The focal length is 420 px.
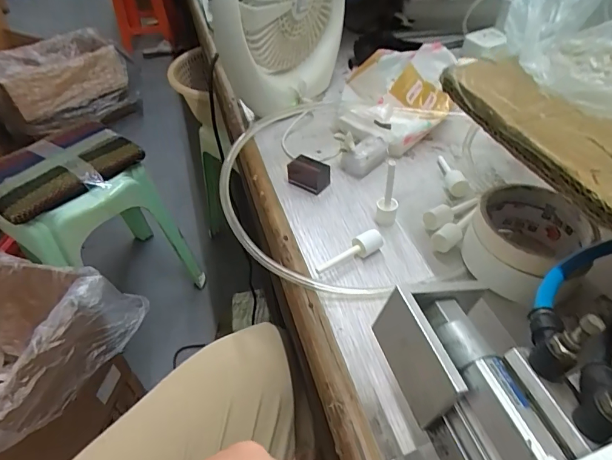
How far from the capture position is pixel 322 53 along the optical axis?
55.0 cm

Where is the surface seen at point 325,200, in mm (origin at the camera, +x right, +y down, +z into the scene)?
(20, -29, 417)

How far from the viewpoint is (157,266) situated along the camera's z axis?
1.419 meters

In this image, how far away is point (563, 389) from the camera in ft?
0.583

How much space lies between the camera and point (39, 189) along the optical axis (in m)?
0.873

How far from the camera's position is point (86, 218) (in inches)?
34.94

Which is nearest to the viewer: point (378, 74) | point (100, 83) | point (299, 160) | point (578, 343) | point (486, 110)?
point (578, 343)

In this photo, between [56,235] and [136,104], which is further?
[136,104]

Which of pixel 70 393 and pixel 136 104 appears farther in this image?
pixel 136 104

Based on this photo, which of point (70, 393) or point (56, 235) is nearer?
point (70, 393)

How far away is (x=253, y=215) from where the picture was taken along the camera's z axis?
1.604 ft

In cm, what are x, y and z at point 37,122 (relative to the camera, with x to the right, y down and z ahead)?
(-111.0, -44.3, 173.5)

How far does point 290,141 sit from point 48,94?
1.739m

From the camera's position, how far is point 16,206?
2.806 ft

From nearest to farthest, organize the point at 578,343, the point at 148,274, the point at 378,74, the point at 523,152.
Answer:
the point at 578,343, the point at 523,152, the point at 378,74, the point at 148,274

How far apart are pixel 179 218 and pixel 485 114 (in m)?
1.323

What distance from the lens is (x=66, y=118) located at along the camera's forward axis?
6.026 ft

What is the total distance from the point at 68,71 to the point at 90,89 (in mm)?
103

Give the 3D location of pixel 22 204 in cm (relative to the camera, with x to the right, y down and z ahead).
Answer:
(-58.0, -5.3, 85.9)

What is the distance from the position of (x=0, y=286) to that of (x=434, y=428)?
2.613ft

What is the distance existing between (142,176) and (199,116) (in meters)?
0.213

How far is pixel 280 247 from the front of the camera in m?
0.364

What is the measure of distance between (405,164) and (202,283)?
93.8 centimetres
